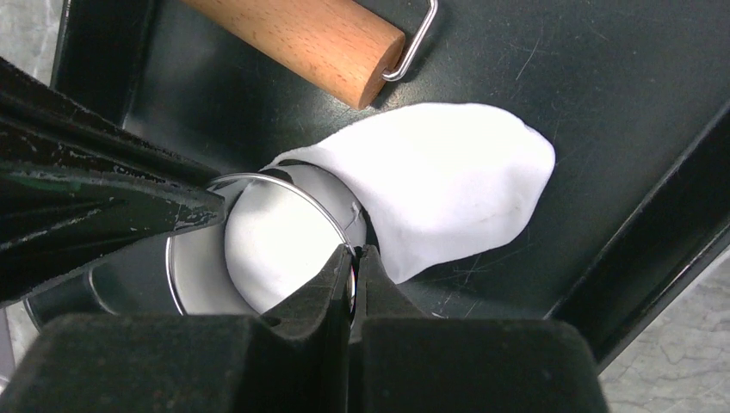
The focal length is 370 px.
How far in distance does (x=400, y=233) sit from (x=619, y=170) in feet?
0.279

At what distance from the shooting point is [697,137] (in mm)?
126

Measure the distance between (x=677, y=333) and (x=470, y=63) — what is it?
0.438ft

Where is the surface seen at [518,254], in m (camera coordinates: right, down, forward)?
(0.060, 0.020, 0.152)

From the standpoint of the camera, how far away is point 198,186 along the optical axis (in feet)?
0.451

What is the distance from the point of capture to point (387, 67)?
0.130m

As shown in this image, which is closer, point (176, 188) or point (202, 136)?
point (176, 188)

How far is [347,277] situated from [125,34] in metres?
0.147

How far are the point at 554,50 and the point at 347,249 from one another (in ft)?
0.330

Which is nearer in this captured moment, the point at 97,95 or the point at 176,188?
the point at 176,188

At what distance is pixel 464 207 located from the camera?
0.148 meters

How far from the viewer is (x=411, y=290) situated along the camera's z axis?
167 millimetres

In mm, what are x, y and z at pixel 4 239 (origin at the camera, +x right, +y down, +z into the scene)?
(-101, 10, 101)

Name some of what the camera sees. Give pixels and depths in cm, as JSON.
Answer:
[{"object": "black tray", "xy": [603, 129], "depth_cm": 13.3}]

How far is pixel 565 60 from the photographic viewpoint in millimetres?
130

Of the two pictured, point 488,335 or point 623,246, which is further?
point 623,246

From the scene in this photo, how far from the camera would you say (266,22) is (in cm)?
12.1

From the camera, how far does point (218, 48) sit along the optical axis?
0.158 m
